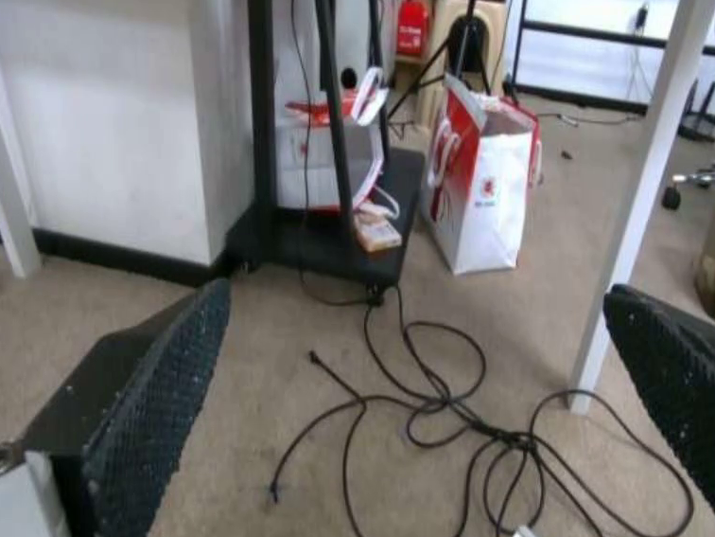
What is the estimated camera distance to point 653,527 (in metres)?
0.69

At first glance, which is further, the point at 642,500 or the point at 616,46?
the point at 616,46

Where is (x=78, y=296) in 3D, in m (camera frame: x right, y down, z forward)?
(-0.625, 0.048, 1.047)

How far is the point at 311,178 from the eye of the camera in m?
1.12

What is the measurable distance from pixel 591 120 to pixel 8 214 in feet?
8.20

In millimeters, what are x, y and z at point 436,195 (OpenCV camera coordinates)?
(223, -153, 1287)

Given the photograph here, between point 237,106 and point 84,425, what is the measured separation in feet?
3.62

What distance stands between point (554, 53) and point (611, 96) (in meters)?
0.39

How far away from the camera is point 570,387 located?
2.845ft

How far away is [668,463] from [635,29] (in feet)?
7.77

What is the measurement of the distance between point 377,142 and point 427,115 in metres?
0.87

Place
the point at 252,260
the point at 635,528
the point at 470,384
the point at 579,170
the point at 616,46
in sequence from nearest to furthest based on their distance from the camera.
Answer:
the point at 635,528, the point at 470,384, the point at 252,260, the point at 579,170, the point at 616,46

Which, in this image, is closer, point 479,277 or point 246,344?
point 246,344

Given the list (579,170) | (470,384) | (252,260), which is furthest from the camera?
(579,170)

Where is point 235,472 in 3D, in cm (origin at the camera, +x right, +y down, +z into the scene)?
(-19.7, 24.6, 74.5)

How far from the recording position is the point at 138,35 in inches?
35.74

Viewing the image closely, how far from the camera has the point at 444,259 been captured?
1271mm

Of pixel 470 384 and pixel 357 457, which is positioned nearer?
pixel 357 457

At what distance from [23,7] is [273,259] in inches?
24.40

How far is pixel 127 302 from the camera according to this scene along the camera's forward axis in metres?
1.05

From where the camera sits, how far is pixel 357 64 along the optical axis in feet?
6.34

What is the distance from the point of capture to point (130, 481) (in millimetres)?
76

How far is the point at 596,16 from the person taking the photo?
8.290 ft
